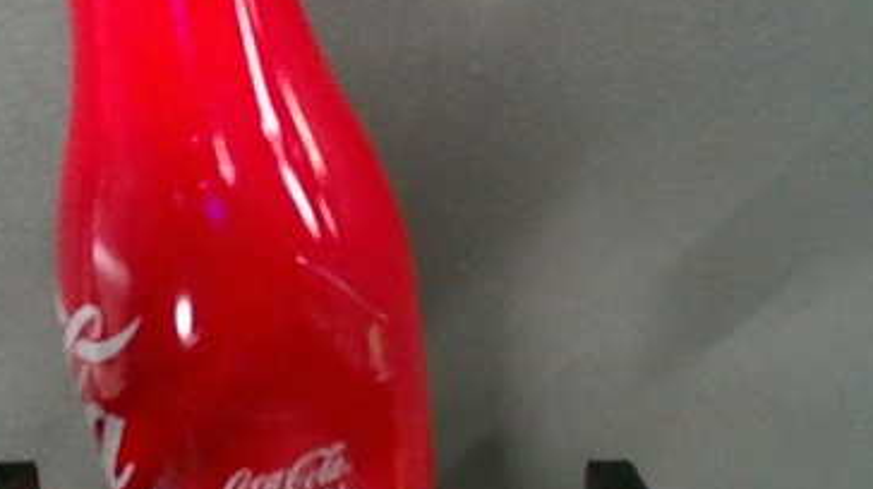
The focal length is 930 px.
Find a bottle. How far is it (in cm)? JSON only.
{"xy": [233, 281], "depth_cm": 11.3}
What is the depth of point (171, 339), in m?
0.114
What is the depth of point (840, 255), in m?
0.176
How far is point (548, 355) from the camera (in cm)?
17.6
